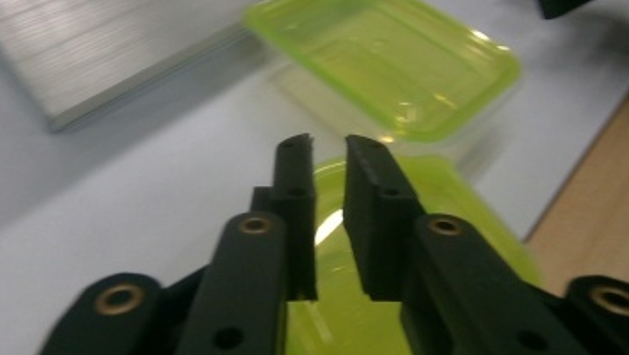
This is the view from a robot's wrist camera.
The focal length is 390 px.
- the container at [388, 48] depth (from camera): 12 in
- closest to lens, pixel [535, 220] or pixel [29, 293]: pixel [29, 293]
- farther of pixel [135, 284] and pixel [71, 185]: pixel [71, 185]
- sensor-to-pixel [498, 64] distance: 12 in
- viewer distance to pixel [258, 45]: 12 in
